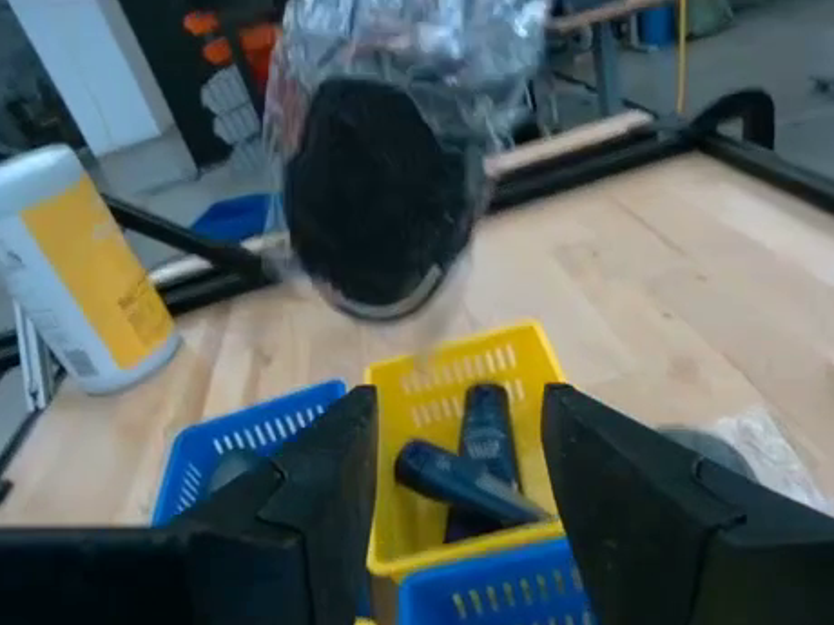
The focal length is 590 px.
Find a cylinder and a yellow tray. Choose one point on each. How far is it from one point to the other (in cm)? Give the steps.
Cylinder: at (26, 205), depth ≈ 46.8 cm
Yellow tray: at (504, 357), depth ≈ 36.8 cm
Gap across the image ≈ 38.3 cm
Depth gap = 46.8 - 36.8 = 10.0 cm
Total distance = √(gap across the image² + depth gap²) = √(38.3² + 10.0²) = 39.6 cm
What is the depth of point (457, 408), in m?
0.379
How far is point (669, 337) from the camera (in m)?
0.398
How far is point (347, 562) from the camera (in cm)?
7.7
